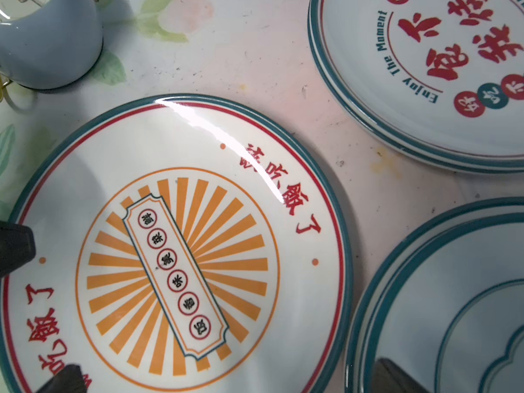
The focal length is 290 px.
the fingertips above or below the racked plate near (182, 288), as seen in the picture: below
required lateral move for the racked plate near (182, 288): left
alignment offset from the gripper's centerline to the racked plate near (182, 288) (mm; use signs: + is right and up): -22, -31
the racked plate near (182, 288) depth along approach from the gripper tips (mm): 76
